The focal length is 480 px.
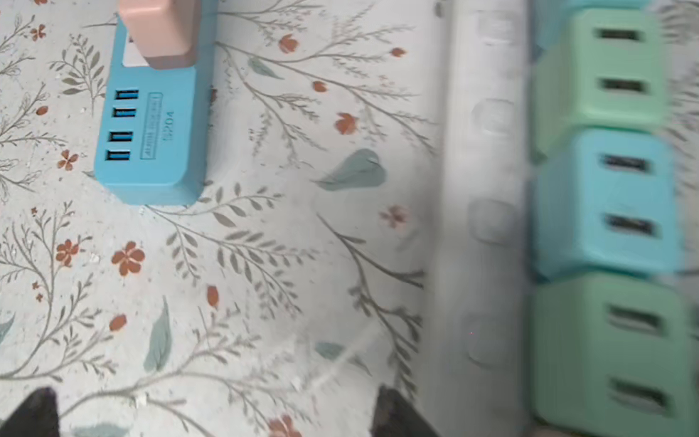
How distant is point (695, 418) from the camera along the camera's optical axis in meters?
0.157

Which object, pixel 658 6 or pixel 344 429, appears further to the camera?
pixel 658 6

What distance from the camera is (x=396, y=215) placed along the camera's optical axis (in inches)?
9.56

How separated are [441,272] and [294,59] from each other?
12.9 cm

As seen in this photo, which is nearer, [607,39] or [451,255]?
[607,39]

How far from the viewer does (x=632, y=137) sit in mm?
173

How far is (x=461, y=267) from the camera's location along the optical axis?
20.8 centimetres

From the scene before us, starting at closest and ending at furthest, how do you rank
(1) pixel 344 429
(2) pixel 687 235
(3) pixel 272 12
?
(1) pixel 344 429
(2) pixel 687 235
(3) pixel 272 12

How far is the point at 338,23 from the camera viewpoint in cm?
26.6

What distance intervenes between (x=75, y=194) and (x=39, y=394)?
0.182m

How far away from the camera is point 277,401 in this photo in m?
0.222

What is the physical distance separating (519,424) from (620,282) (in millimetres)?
62

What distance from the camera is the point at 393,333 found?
23.1 centimetres

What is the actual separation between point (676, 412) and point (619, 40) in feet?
0.335

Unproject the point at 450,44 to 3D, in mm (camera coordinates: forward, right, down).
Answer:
(233, 44, -76)

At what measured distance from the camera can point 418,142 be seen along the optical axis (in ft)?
0.825

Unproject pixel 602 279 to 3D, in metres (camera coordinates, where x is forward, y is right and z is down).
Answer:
(0.164, 0.067, 0.014)

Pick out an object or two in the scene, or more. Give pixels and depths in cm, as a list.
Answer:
- glossy blue power strip [156,139]: 21.4 cm
- long white power strip [481,132]: 22.1 cm
- pink charger [156,2]: 18.0 cm
